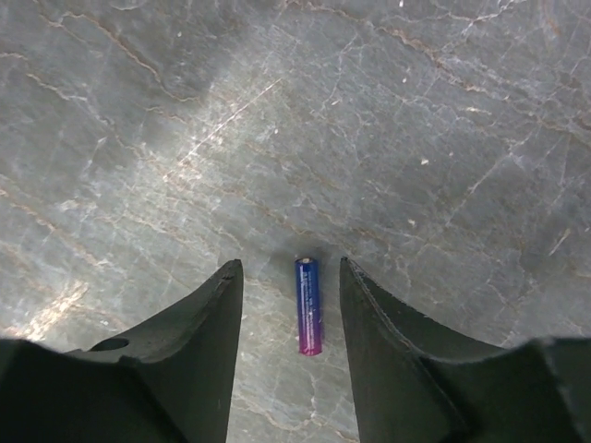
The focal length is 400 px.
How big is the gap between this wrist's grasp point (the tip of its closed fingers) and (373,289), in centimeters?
4.5

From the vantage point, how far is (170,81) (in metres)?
0.173

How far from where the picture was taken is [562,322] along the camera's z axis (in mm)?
171

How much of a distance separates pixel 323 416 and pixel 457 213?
0.115m

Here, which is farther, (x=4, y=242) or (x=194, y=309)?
(x=4, y=242)

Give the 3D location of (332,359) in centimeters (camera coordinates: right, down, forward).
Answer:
(1.8, 6.5, 18.6)

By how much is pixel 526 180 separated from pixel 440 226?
0.126 ft

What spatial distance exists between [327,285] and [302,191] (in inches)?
1.73

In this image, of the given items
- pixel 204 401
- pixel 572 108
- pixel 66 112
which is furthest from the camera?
pixel 66 112

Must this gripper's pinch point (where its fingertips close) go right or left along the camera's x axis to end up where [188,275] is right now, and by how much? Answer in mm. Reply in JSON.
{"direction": "left", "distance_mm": 48}

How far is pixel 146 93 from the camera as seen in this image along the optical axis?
17.5 cm

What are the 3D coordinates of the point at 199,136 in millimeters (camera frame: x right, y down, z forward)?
(-42, -38, 176)

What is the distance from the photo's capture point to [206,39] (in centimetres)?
16.8

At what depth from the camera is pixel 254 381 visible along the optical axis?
19.3cm

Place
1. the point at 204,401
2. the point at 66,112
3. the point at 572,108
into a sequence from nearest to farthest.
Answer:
the point at 204,401 → the point at 572,108 → the point at 66,112

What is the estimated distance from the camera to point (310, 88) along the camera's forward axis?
0.166 metres

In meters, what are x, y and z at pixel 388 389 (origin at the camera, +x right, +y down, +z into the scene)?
(0.017, 0.030, 0.071)

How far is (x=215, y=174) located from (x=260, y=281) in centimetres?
5.2

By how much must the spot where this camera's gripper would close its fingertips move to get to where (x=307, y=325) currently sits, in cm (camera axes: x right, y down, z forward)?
(0.7, 2.8, 2.6)

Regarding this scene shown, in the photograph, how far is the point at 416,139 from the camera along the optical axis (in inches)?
6.49

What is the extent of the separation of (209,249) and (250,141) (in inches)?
2.09

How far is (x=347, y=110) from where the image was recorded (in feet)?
0.545

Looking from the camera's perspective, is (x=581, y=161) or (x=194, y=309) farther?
(x=581, y=161)

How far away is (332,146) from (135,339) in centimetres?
11.8

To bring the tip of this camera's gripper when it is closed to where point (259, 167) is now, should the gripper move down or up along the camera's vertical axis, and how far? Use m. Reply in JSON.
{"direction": "up", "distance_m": 0.041}

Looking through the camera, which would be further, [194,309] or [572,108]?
[572,108]

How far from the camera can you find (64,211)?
7.47 inches
